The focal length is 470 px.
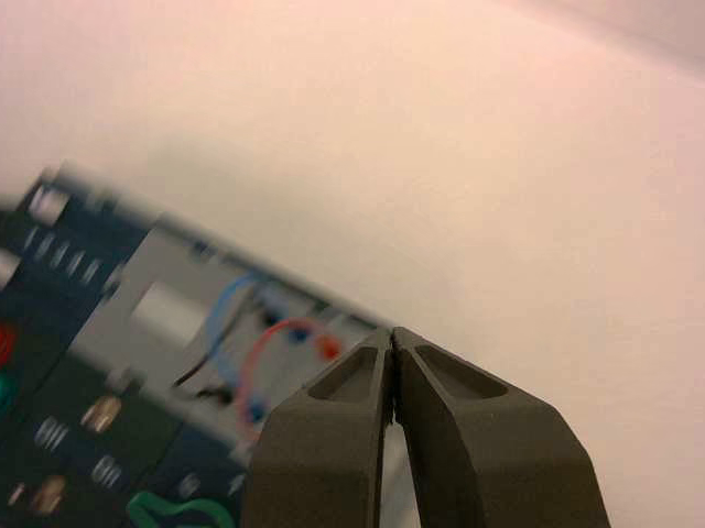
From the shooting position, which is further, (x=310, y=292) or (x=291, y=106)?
(x=291, y=106)

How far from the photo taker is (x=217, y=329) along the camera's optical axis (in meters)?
0.318

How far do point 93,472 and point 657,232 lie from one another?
474 mm

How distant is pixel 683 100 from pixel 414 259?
1.060 feet

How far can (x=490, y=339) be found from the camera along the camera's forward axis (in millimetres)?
386

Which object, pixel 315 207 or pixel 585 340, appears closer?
pixel 585 340

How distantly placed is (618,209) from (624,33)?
0.203m

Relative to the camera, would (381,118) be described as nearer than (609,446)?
No

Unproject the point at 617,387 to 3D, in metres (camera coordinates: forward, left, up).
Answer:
(0.364, -0.210, -0.098)

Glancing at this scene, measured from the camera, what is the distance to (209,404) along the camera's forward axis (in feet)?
0.984

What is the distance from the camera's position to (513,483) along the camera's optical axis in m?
0.068

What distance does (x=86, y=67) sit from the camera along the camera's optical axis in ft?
1.750

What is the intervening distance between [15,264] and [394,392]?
0.340m

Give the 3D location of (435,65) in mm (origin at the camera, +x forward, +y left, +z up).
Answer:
(496, -89, 213)

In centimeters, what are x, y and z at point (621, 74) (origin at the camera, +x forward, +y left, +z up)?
(47.5, -28.0, 19.8)

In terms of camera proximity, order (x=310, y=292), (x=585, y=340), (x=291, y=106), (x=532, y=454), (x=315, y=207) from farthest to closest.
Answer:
(x=291, y=106)
(x=315, y=207)
(x=585, y=340)
(x=310, y=292)
(x=532, y=454)

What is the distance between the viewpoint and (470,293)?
1.317ft

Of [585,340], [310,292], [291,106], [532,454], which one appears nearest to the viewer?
[532,454]

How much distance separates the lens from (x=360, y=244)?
42.6 cm

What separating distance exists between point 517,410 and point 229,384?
253mm

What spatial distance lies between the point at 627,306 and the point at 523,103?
223 mm

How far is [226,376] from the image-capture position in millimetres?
306

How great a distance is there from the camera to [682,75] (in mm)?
466
